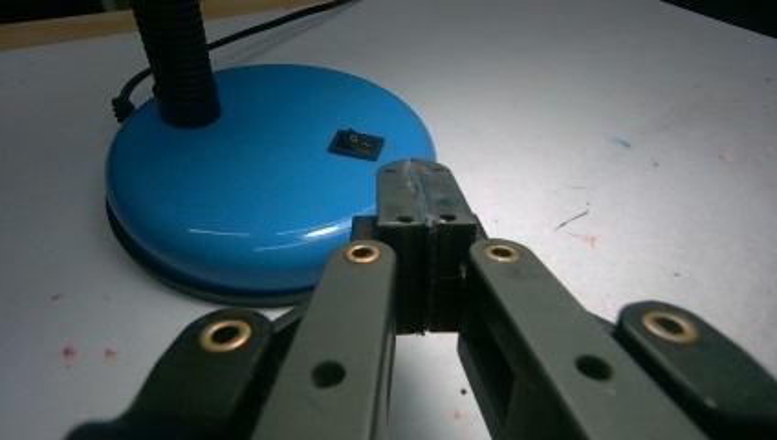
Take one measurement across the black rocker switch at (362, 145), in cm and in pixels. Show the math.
Physical span ≈ 2.0 cm
Endpoints: (334, 139), (380, 150)
Apparent span = √((380 - 334)² + (150 - 139)²) = 47 px
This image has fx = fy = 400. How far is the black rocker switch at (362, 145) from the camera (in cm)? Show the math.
Depth = focal length × physical span / apparent span = 400 × 2.0 / 47 = 17.0 cm
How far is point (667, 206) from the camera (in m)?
0.201
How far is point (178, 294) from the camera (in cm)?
14.1
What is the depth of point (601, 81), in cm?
29.4
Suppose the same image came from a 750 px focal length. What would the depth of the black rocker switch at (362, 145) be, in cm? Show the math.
Depth = focal length × physical span / apparent span = 750 × 2.0 / 47 = 31.9 cm
